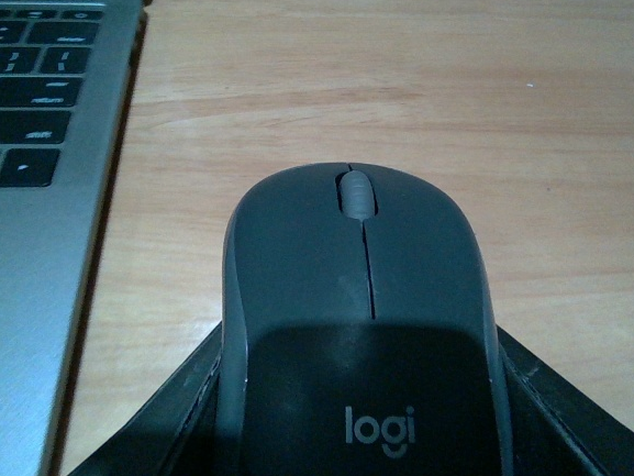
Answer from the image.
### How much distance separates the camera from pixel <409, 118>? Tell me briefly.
Approximately 17.8 cm.

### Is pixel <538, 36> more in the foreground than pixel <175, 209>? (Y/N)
N

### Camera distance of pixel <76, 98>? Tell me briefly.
The camera is 15.0 cm from pixel <76, 98>.

